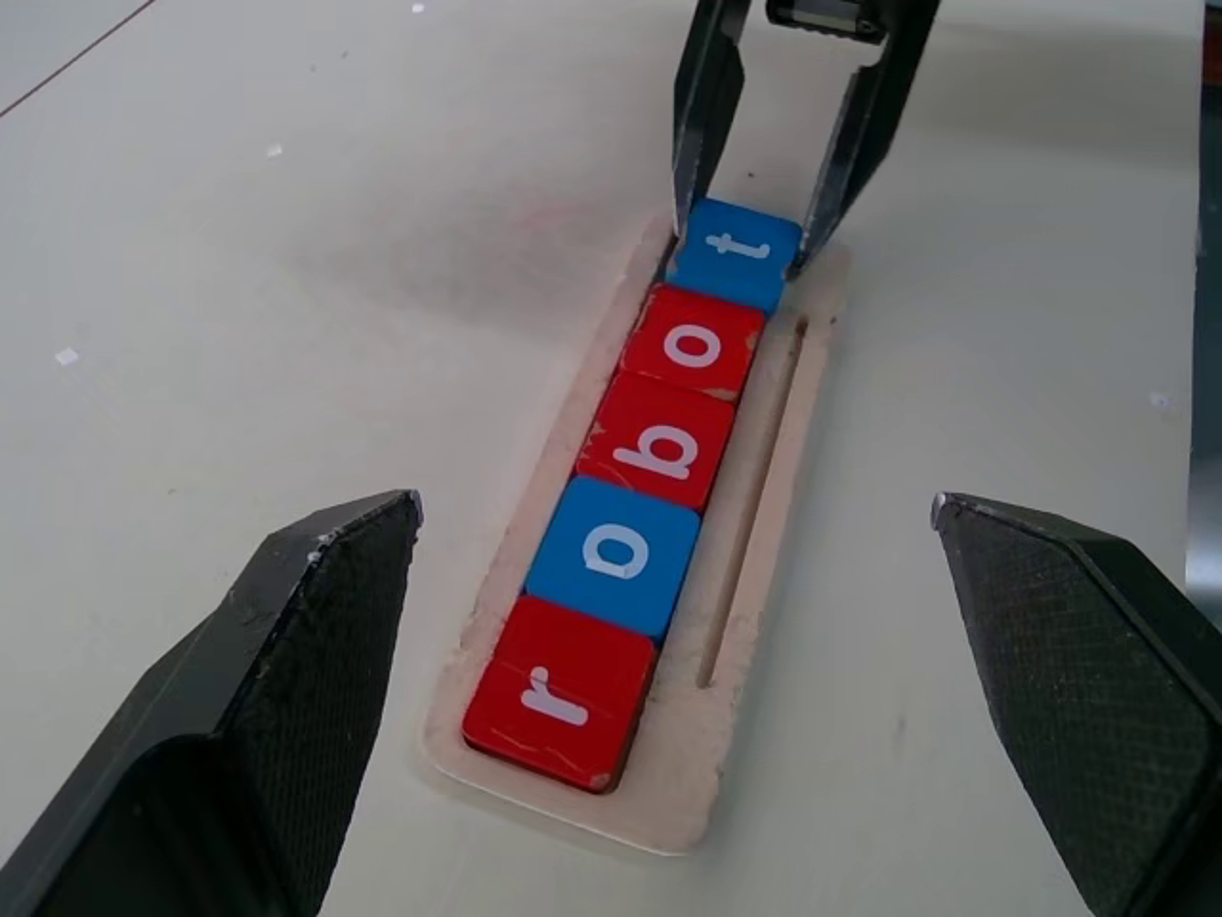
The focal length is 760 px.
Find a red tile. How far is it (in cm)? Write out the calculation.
Location: (694, 342)
Endpoints: (641, 325), (751, 358)
Size in the image = √((751 − 641)² + (358 − 325)²) = 115 px
Physical size ≈ 3.0 cm
Depth = focal length × physical size / size in the image = 760 × 3.0 / 115 = 19.8 cm
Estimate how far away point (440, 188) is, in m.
0.243
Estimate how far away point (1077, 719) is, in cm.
7.3
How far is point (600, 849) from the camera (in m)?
0.144
